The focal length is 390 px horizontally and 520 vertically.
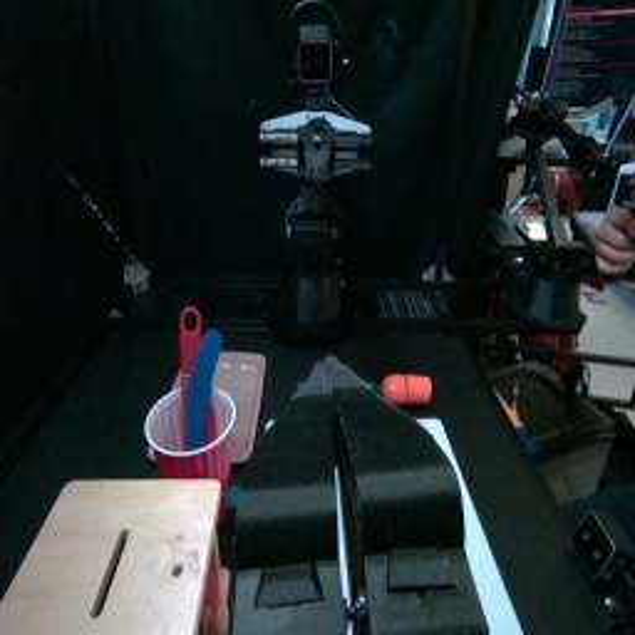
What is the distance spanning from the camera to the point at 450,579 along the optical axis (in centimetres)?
7.0

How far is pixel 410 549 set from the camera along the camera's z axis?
72 millimetres

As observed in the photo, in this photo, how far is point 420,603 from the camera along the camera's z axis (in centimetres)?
6.7

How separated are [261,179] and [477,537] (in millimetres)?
840

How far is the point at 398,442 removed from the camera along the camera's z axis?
0.09 m

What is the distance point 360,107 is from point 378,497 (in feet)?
2.67

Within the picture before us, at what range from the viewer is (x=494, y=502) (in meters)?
0.45

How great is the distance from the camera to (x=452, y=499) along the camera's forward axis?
72 mm

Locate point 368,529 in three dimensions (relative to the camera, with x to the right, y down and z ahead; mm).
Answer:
(10, 30, 73)

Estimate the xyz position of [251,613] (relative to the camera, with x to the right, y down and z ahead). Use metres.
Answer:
(-0.011, 0.039, 0.067)

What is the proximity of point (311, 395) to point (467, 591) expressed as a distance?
0.193 ft

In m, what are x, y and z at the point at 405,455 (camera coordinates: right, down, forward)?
(0.019, 0.022, 0.083)

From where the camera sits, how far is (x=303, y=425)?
3.90 inches

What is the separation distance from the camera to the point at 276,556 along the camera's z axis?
0.07 m

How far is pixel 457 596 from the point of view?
0.221ft

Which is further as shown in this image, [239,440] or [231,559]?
[239,440]
